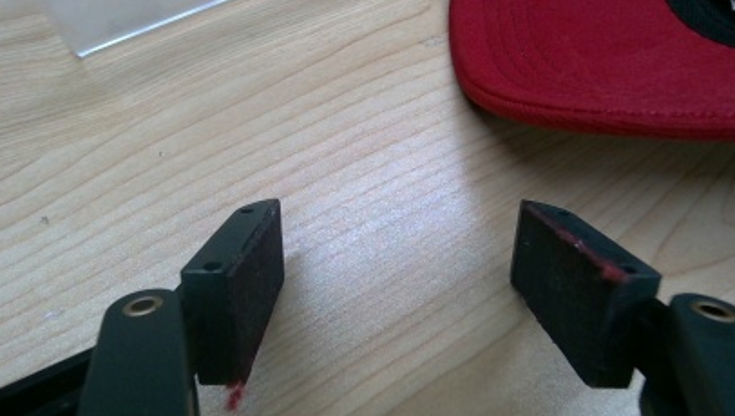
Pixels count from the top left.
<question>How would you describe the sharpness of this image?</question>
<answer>Somewhat soft and grainy</answer>
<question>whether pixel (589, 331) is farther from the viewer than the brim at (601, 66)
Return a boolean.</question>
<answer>False</answer>
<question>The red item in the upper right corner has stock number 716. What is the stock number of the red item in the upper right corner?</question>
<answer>716</answer>
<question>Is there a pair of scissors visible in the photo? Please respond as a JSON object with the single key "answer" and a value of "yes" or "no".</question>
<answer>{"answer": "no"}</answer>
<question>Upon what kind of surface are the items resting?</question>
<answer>A light wood-grain surface</answer>
